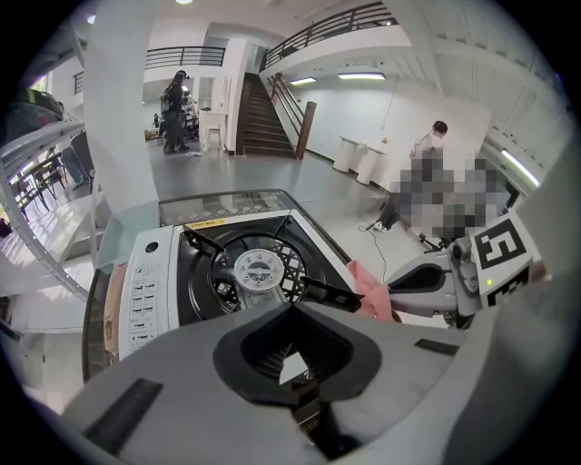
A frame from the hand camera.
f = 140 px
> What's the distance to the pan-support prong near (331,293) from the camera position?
0.16 meters
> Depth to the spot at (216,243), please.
0.17 meters
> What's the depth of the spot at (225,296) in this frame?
0.14 meters
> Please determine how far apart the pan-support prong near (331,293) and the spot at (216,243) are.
0.17 meters
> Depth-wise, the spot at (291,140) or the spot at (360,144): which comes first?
the spot at (360,144)
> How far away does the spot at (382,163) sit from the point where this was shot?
2.32 meters
